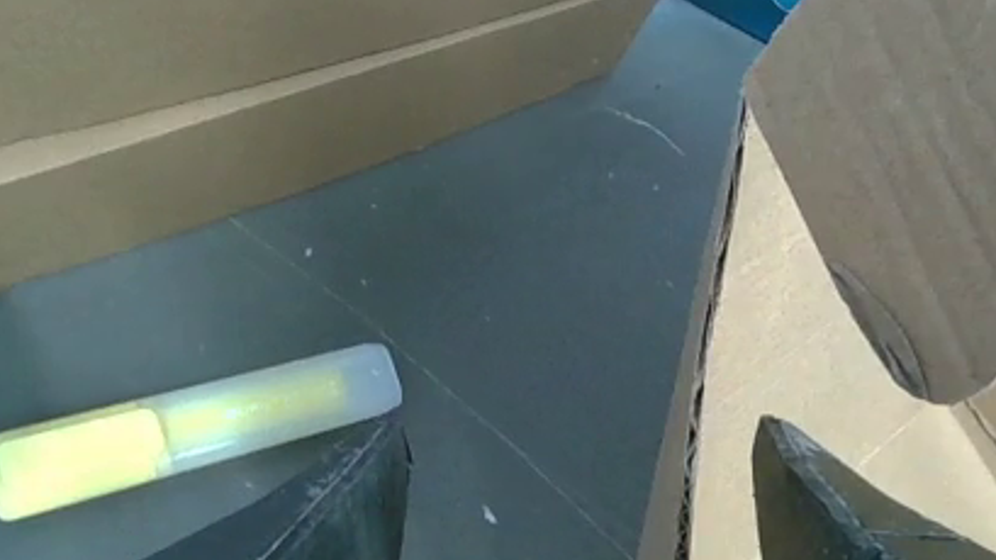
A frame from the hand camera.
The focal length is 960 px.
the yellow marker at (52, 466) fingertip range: 173 millimeters
